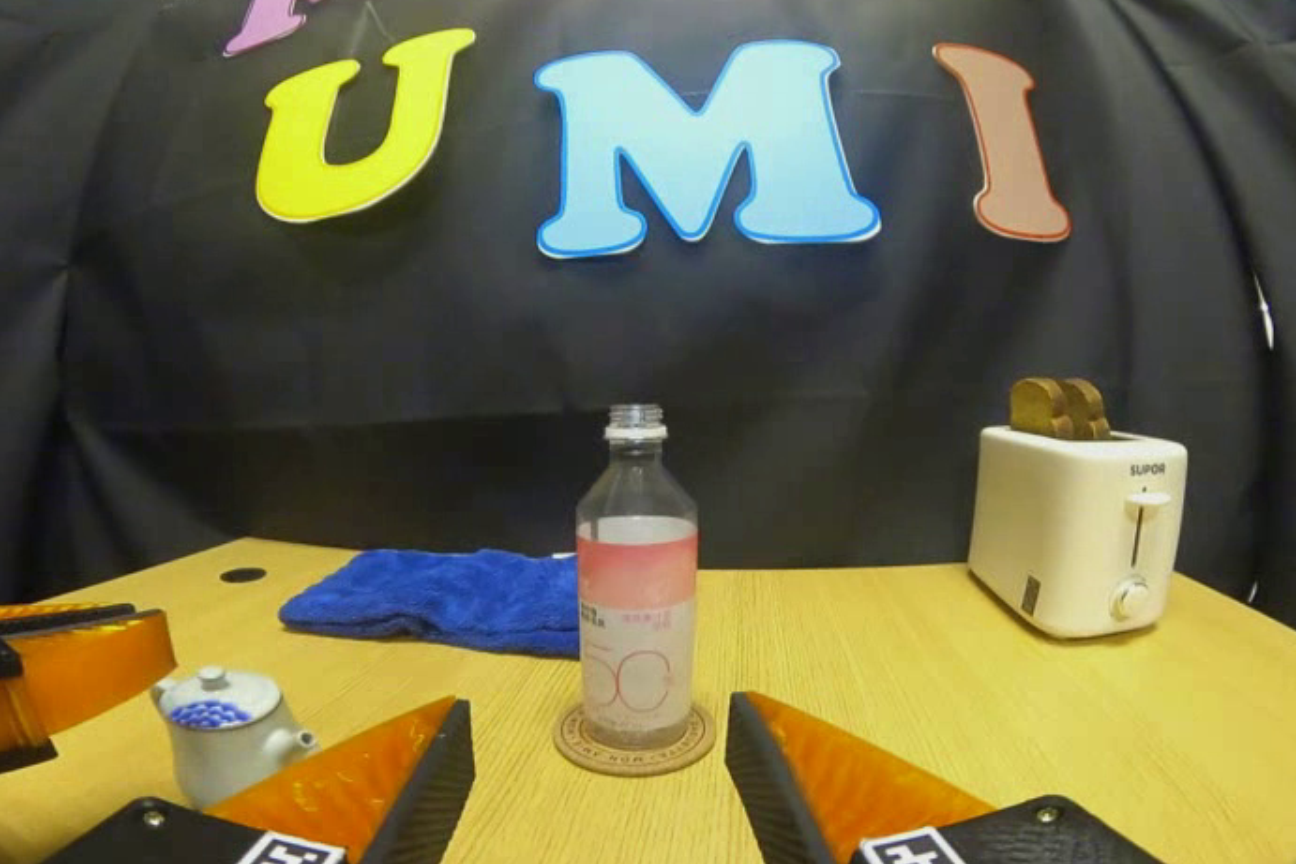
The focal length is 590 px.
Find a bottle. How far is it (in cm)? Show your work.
Location: (638, 533)
Edge pixels: (578, 576), (694, 576)
Size in the image = 694 - 578 = 116 px
Physical size ≈ 5.5 cm
Depth = focal length · physical size / size in the image = 590 · 5.5 / 116 = 28.0 cm
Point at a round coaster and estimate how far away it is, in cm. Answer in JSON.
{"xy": [663, 758], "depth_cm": 26.8}
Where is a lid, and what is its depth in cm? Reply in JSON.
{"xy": [229, 696], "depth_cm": 19.9}
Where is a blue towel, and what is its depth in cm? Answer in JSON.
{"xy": [488, 598], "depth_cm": 46.4}
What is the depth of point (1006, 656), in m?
0.33
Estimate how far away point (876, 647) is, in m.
0.39
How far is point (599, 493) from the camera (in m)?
0.28
